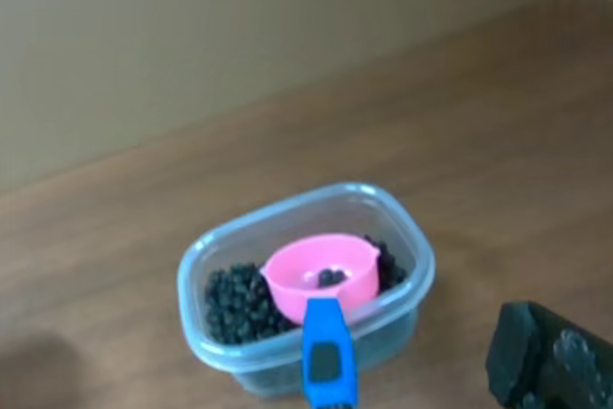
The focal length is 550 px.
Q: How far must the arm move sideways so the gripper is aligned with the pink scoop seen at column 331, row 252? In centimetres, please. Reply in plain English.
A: Lining my fingers up with the pink scoop seen at column 331, row 252 takes a sideways move of 6.3 centimetres right.
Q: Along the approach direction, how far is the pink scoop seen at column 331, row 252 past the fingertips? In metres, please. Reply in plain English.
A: To be level with the pink scoop seen at column 331, row 252, the gripper must still advance 0.246 metres.
